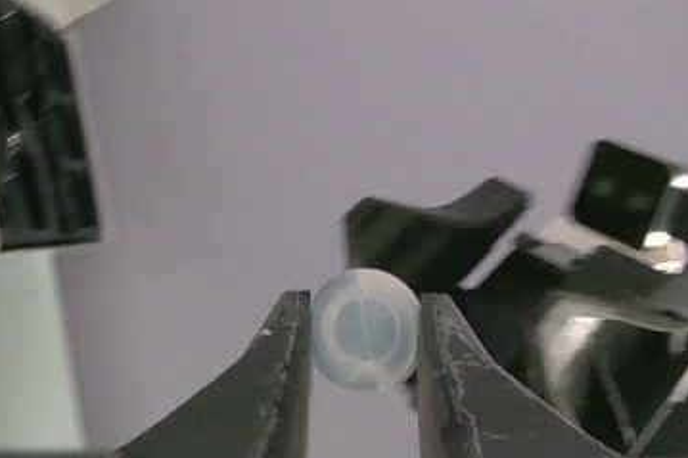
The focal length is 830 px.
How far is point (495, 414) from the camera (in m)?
0.089
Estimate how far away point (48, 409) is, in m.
0.707
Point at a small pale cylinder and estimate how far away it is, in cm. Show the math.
Pixel: (363, 328)
Opposite edges: (363, 389), (367, 269)
Size in pixels = sqrt((367 - 363)^2 + (389 - 269)^2) = 120 px
Physical size: about 2.0 cm
Distance from the camera = focal length * physical size / size in pixels = 830 * 2.0 / 120 = 13.8 cm
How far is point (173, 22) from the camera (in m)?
0.862
